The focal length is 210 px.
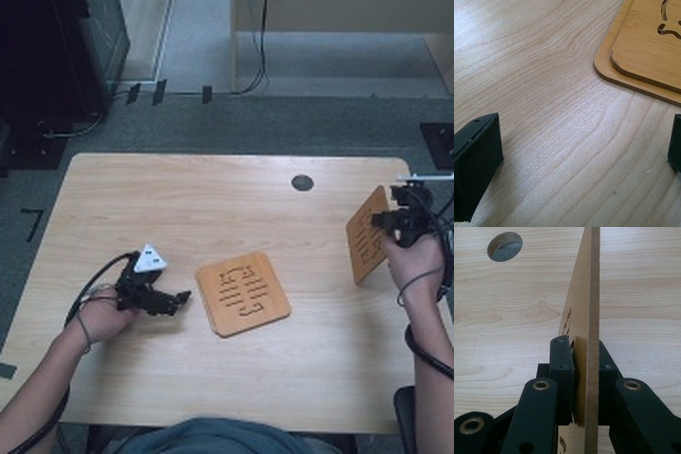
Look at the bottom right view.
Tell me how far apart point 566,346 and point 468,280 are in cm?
21.3

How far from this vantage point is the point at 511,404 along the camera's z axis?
198 mm

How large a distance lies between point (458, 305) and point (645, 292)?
217mm

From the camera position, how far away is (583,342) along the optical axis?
81 millimetres

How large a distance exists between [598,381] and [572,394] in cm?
1.4

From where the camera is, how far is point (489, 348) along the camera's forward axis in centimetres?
22.1

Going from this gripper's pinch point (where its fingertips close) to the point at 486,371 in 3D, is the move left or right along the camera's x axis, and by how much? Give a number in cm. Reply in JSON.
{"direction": "left", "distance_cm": 8.8}

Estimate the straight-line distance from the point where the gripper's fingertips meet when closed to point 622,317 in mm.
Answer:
115

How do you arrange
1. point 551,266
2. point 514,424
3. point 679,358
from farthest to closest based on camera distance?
point 551,266
point 679,358
point 514,424

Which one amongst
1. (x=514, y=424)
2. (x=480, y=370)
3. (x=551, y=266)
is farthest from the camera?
(x=551, y=266)

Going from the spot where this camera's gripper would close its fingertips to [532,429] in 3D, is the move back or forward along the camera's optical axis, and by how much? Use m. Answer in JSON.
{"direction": "back", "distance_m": 0.059}

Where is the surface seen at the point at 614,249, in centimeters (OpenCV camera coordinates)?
(5.4, -10.5, 23.8)

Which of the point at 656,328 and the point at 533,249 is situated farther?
the point at 533,249

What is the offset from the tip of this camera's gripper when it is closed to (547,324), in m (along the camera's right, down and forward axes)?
(-0.025, -0.023, 0.107)

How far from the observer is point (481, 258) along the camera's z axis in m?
0.27

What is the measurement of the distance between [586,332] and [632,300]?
15.5 cm

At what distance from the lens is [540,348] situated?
21.2 centimetres

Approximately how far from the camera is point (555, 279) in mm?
237

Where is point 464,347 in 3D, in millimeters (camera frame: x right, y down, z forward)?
(-115, 8, 225)

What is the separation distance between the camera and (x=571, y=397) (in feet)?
0.27

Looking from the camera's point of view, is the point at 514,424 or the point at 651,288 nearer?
the point at 514,424

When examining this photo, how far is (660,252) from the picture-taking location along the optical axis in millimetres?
228

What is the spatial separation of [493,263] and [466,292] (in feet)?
0.17

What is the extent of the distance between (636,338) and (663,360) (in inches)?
1.20

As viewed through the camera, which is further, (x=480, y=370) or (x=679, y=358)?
(x=480, y=370)

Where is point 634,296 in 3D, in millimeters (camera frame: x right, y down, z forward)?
(69, -46, 216)

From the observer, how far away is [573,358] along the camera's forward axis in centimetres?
9.6
